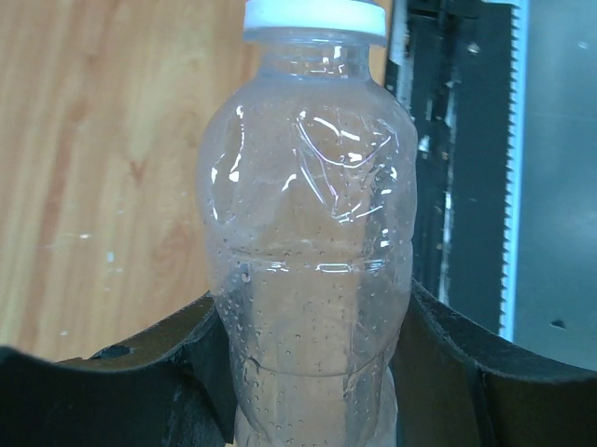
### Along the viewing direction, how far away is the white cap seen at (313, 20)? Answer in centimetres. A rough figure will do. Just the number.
7

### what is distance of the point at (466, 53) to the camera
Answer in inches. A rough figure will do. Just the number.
15

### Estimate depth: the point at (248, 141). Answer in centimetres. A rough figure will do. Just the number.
8

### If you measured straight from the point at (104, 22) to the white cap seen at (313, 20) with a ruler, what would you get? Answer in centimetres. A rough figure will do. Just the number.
37

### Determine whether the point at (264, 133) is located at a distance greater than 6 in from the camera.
No

